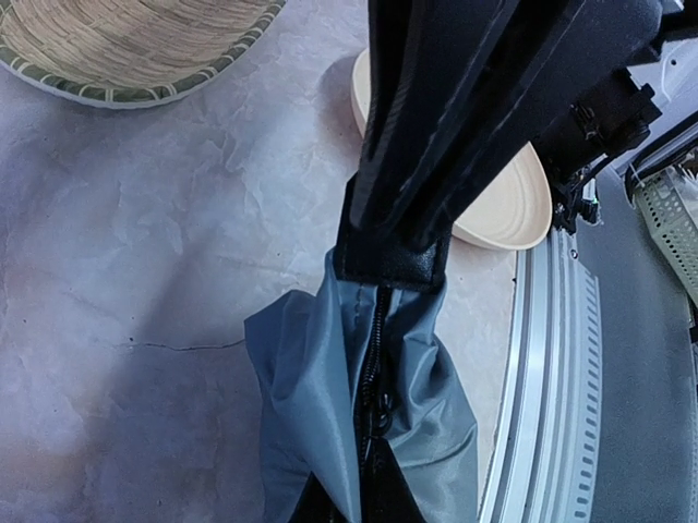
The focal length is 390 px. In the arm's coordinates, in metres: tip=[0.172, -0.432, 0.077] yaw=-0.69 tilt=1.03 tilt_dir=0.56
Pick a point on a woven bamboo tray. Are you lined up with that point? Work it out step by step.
Woven bamboo tray: at (103, 53)
Where the gripper would land if lowered vertically: (278, 452)
Offset right in the picture ≈ -0.136 m
Offset up in the picture ≈ 0.194 m
Picture right, in the arm's axes = (cos(yaw), sin(yaw)) = (cos(-0.69), sin(-0.69)) = (0.771, -0.637)
Picture up, in the arm's axes = (-sin(yaw), cos(yaw)) = (0.637, 0.771)
Move = offset right × picture right + offset up × picture up = -0.136 × (0.771, -0.637) + 0.194 × (0.637, 0.771) = (0.019, 0.236) m
Target = tip + move = (0.172, -0.432) + (0.019, 0.236) = (0.191, -0.196) m
Length of the move = √(0.019² + 0.236²) = 0.237 m
Lined up (within 0.02 m)? 0.237 ≥ 0.02, so no
